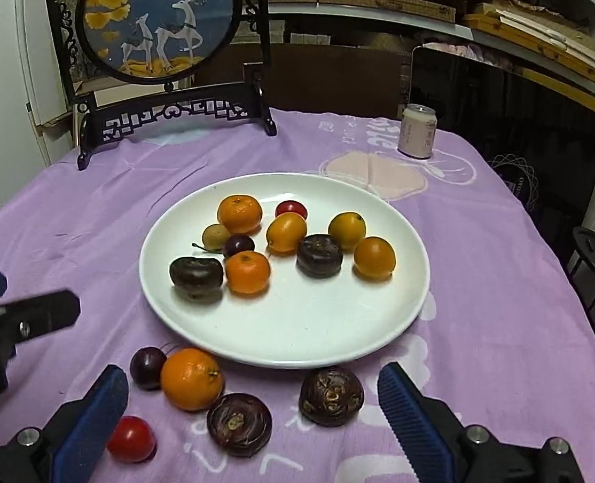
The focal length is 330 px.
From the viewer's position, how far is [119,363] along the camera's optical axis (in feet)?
0.683

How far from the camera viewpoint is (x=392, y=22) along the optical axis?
3.436 feet

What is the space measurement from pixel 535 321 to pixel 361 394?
0.208 metres

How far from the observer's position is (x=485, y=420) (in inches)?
7.22

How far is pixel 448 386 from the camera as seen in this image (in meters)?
0.208

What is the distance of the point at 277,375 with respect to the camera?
216 millimetres

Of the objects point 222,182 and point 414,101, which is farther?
point 414,101

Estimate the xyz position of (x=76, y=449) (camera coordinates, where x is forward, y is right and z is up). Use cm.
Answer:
(5.8, -5.7, -5.4)

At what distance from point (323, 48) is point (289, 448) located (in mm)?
1285

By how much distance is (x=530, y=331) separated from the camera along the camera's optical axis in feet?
0.809

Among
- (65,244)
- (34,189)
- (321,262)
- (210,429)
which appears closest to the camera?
(210,429)

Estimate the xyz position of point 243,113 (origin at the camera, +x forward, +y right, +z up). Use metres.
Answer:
(0.651, -0.106, 0.271)

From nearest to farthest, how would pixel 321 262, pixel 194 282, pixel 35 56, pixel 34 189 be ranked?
pixel 194 282, pixel 321 262, pixel 34 189, pixel 35 56

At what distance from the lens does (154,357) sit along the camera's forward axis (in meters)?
0.192

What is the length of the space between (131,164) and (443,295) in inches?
19.92

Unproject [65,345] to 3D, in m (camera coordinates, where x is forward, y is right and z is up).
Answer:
(0.214, -0.192, -0.084)

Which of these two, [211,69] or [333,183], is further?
[211,69]

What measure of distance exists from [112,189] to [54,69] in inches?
52.21

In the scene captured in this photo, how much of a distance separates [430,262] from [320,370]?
0.184m

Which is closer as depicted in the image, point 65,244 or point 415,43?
point 65,244

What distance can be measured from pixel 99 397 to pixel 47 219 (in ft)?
1.370

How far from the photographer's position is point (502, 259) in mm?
327

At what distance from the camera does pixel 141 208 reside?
37.6 cm
